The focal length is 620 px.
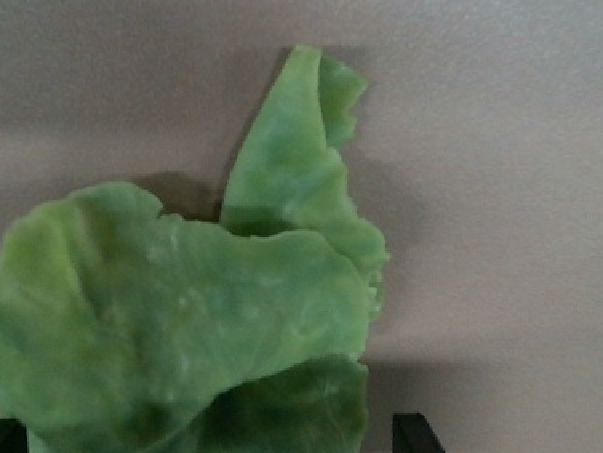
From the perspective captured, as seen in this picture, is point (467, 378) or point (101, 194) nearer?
point (101, 194)

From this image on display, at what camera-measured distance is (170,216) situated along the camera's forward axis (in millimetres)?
124

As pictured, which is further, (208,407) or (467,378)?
(467,378)

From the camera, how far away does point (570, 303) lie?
150mm

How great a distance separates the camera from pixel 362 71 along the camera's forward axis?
127mm

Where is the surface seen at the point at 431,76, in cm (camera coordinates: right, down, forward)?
(2.6, -3.1, 12.8)

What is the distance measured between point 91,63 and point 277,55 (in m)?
0.038

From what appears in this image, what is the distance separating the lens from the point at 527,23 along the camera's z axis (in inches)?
4.94

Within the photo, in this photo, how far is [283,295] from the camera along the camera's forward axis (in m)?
0.125

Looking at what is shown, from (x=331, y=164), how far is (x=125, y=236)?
44 millimetres

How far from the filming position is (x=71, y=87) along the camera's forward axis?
0.410 ft

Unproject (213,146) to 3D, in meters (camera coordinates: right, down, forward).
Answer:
(-0.019, -0.017, 0.131)

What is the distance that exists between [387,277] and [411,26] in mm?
56

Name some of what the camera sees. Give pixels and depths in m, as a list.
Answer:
- lettuce (171,340): 0.124 m

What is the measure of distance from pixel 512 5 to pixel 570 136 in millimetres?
31

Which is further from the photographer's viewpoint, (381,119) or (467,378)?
(467,378)

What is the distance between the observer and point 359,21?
124 millimetres

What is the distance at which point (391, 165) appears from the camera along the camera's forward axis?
0.135 meters
